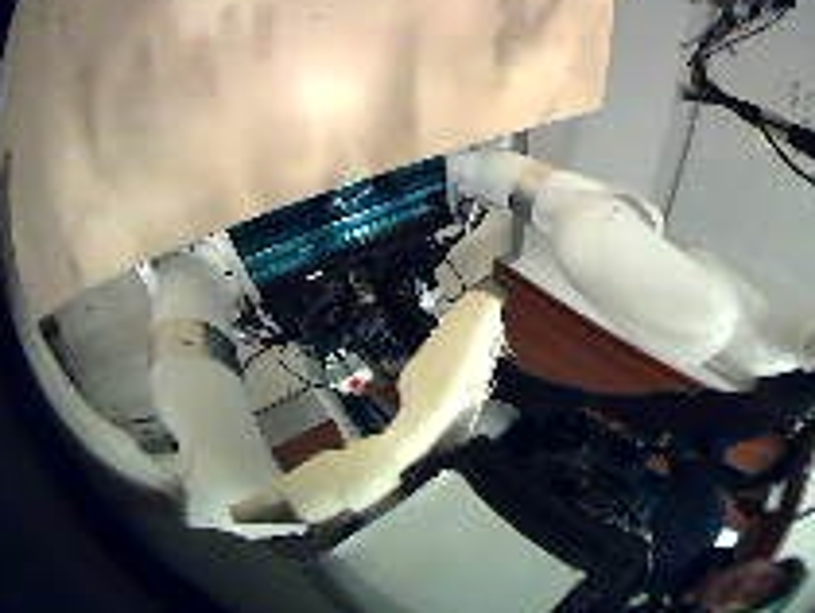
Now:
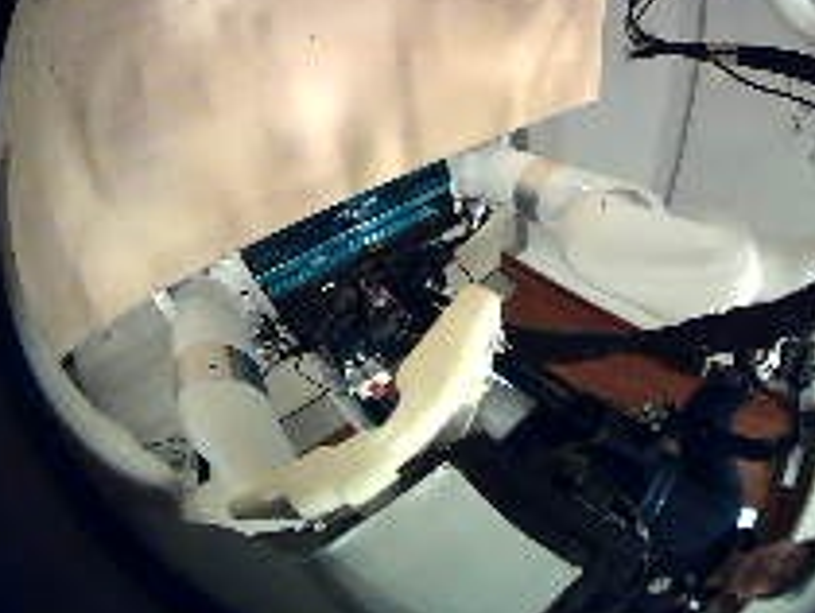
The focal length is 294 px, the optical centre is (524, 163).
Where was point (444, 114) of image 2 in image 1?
[444, 112]
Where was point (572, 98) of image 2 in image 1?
[576, 101]
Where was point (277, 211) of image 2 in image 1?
[271, 195]
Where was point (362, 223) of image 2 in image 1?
[353, 214]
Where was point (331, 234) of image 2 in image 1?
[323, 222]
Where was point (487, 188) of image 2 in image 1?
[483, 188]
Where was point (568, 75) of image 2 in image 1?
[574, 77]
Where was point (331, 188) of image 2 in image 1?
[327, 178]
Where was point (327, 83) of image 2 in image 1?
[329, 69]
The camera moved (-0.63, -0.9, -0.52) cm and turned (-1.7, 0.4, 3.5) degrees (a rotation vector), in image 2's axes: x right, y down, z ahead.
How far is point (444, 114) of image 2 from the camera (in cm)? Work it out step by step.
In image 1: (444, 112)
Lens distortion: small
With the camera's turn undone = (444, 112) rotated by (1.7, -0.4, -3.5) degrees = (438, 108)
Parallax in x = 438 − 444 = -6 px, too small to triangulate
Depth ≈ 38.3 cm
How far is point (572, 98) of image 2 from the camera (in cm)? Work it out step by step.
In image 1: (576, 101)
Lens distortion: small
With the camera's turn undone = (576, 101) rotated by (1.7, -0.4, -3.5) degrees = (570, 89)
Parallax in y = 89 − 98 = -9 px, too small to triangulate
Depth ≈ 63.9 cm
